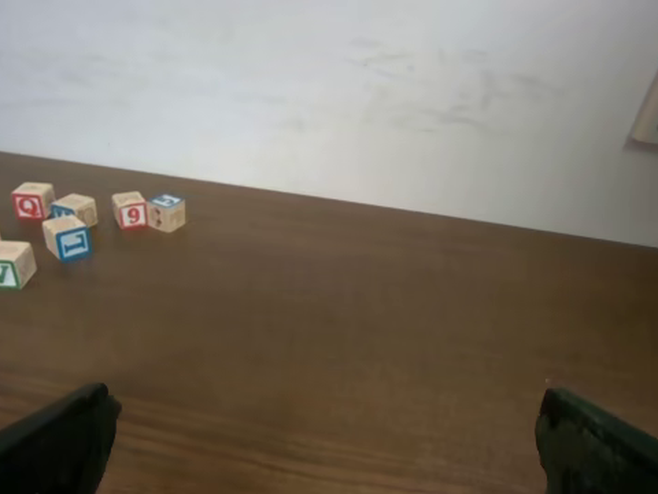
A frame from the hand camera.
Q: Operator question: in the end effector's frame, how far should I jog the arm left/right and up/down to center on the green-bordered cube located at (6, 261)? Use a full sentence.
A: Aligning the claw with the green-bordered cube located at (6, 261) in gripper coordinates takes 26.7 cm left and 9.4 cm down.
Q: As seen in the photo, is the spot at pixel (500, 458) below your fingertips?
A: Yes.
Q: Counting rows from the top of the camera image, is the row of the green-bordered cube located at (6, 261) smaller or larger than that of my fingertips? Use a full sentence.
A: The row number is smaller for the green-bordered cube located at (6, 261).
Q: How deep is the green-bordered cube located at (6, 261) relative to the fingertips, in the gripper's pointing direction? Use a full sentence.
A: For the fingertips to be even with the green-bordered cube located at (6, 261), the arm must advance 25.6 cm.
